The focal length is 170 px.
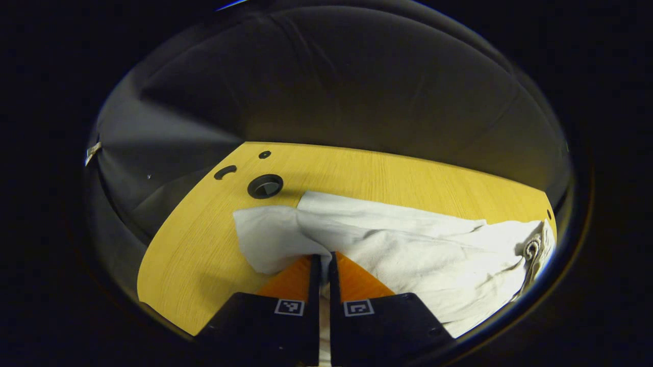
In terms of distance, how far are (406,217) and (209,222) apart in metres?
0.255

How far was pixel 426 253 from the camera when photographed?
13.5 cm

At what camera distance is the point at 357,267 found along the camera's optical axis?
0.111 meters

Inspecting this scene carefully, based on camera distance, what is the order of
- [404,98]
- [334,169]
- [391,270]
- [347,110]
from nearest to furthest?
1. [391,270]
2. [404,98]
3. [347,110]
4. [334,169]

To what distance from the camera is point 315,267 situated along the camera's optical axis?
0.366ft

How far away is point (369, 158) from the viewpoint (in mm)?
282

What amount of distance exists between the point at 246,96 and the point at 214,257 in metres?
0.264

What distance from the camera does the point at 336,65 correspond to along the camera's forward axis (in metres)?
0.142

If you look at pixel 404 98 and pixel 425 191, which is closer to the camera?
pixel 404 98

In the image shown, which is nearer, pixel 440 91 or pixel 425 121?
pixel 440 91

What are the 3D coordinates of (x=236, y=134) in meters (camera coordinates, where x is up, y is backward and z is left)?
(0.128, -0.301, 0.195)

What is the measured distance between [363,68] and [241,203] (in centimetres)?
25.3

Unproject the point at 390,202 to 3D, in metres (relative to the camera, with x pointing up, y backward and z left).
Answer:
(-0.024, -0.203, -0.084)

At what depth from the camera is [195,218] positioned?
17.7cm

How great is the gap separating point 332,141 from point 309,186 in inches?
4.48

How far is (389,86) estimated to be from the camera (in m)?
0.155

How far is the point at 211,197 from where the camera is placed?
21.1 cm

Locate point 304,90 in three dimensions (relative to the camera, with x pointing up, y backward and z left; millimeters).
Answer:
(149, -186, 30)

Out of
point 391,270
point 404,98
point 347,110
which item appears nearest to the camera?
point 391,270

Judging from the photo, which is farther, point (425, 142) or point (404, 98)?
point (425, 142)

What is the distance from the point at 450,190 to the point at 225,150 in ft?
1.544

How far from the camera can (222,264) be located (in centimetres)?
13.6

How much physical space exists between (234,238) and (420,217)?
0.751ft
